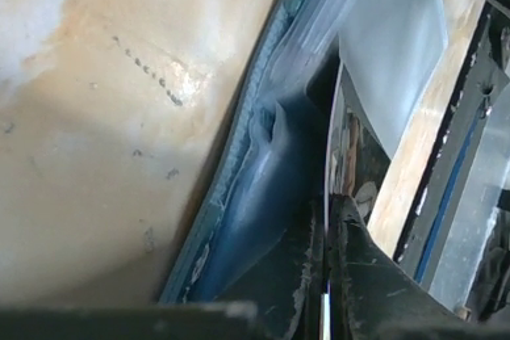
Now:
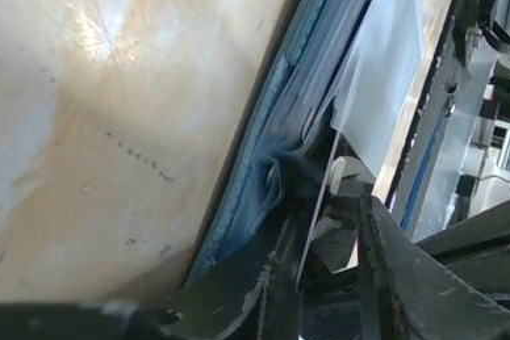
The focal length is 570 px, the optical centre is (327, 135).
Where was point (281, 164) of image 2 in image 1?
[285, 112]
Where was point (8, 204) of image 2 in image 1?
[18, 78]
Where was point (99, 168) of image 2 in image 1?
[106, 70]
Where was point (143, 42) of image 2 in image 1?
out of view
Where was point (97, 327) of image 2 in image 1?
on the gripper
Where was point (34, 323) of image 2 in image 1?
on the gripper
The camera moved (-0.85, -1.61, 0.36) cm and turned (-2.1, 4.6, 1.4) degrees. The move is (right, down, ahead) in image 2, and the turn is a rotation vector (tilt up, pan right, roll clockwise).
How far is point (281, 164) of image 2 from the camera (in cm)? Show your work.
In image 1: (285, 112)
Lens distortion: small
Corrected for the turn = (285, 112) rotated by (2.1, -4.6, -1.4) degrees = (238, 92)
Shift in y = 92 - 164 = -72 px
Pixels from centre = 92 - 135 = -43 px
Depth = (focal length × move down - pixels from centre × move ahead) / shift = (570 × (-1.61) - (-43) × 0.36) / (-72) = (-917.7 - (-15.48)) / (-72) = -902.22 / (-72) = 12.5 cm
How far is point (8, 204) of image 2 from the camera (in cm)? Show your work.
In image 1: (18, 78)
Lens distortion: small
Corrected for the turn = (18, 78) rotated by (2.1, -4.6, -1.4) degrees = (-47, 62)
Shift in y = 62 - 204 = -142 px
Pixels from centre = 62 - 135 = -73 px
Depth = (focal length × move down - pixels from centre × move ahead) / shift = (570 × (-1.61) - (-73) × 0.36) / (-142) = (-917.7 - (-26.28)) / (-142) = -891.42 / (-142) = 6.3 cm
